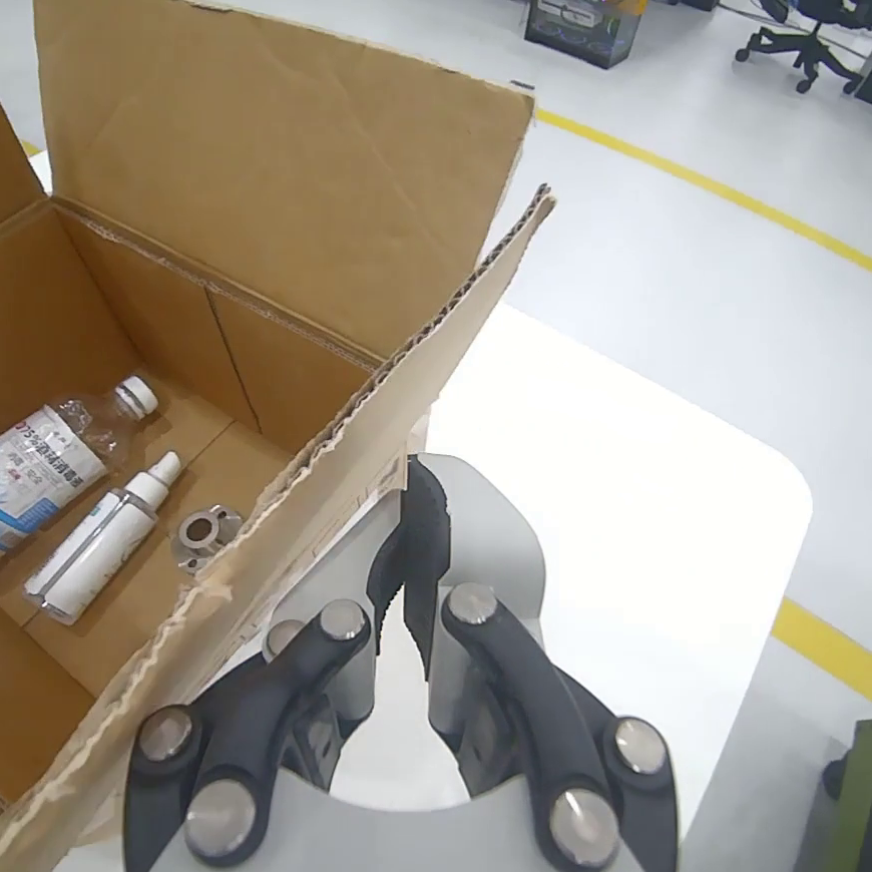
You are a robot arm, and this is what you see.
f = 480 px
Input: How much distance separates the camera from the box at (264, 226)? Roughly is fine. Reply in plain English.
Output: The distance between the lens and the box at (264, 226) is 24 cm.
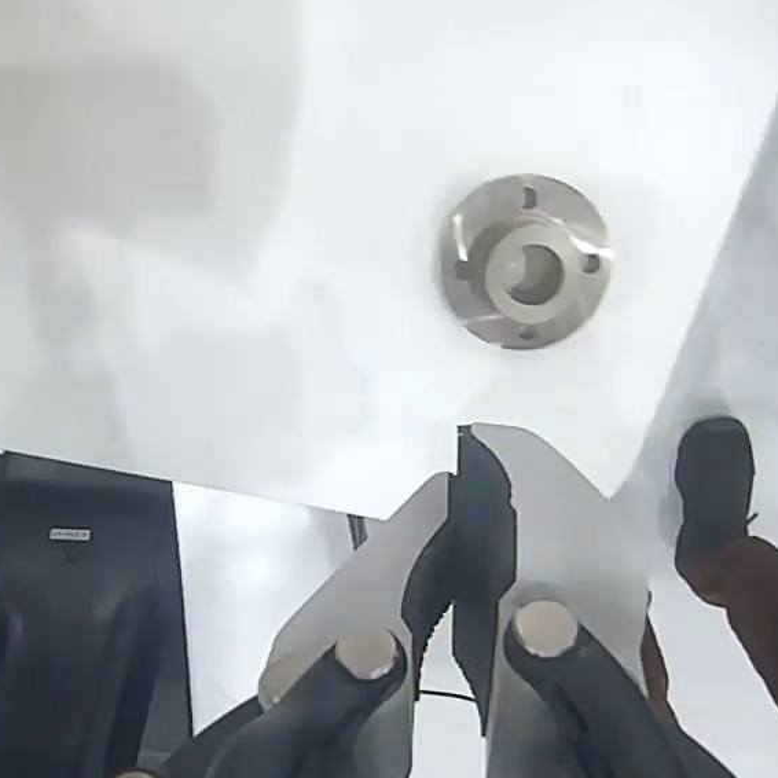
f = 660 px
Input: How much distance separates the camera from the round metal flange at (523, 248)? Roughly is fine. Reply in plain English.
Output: The distance between the lens and the round metal flange at (523, 248) is 20 cm.
